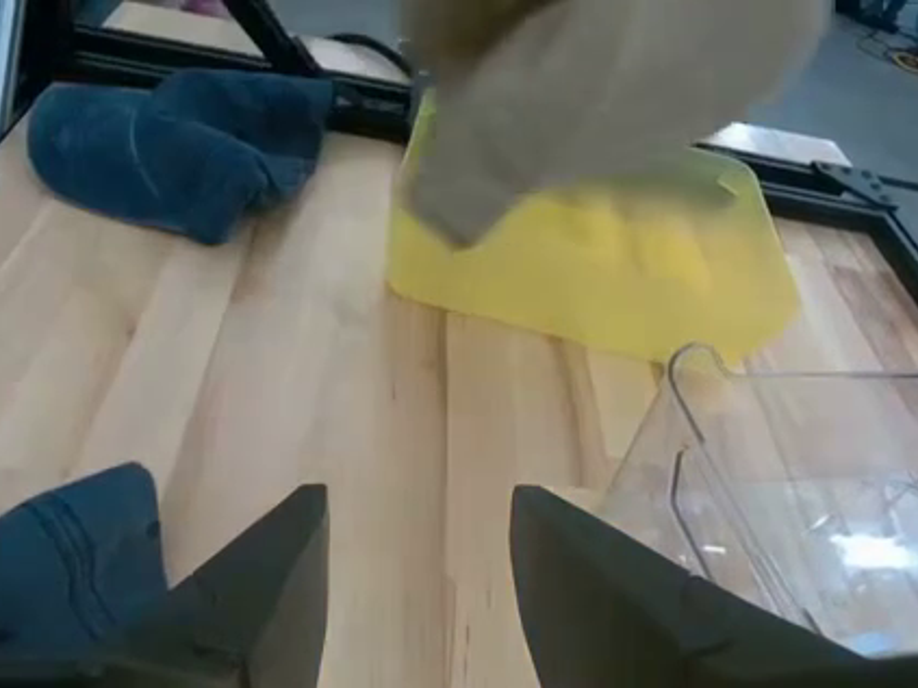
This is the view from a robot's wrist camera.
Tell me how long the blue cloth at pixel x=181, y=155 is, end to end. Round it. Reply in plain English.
It's about 20cm long.
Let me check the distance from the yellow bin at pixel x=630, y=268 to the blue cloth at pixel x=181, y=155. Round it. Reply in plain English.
Somewhere around 29cm.
